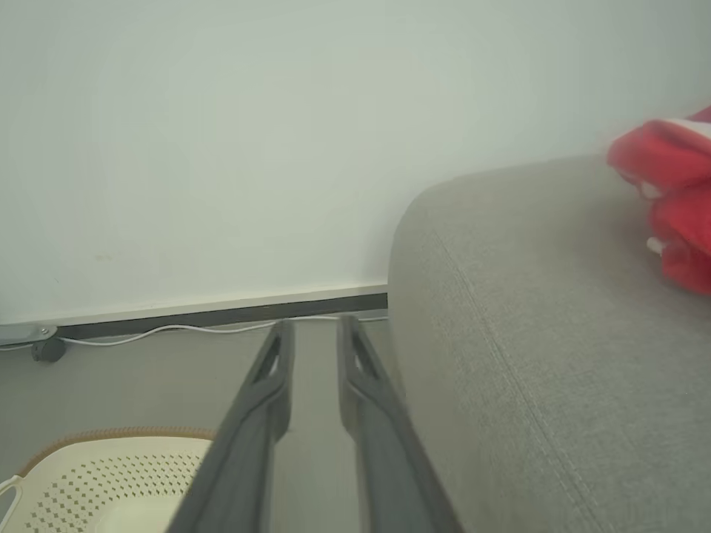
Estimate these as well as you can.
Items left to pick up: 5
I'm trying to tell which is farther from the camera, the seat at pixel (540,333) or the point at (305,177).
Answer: point at (305,177)
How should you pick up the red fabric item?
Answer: Pinch a fold gently and lift.
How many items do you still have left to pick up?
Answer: I have 5 items left to pick up.
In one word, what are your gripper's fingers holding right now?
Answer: Nothing
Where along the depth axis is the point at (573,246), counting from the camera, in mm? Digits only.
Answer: 323
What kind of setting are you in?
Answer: I'm indoors, in a room with a plain pale wall and a grey floor.
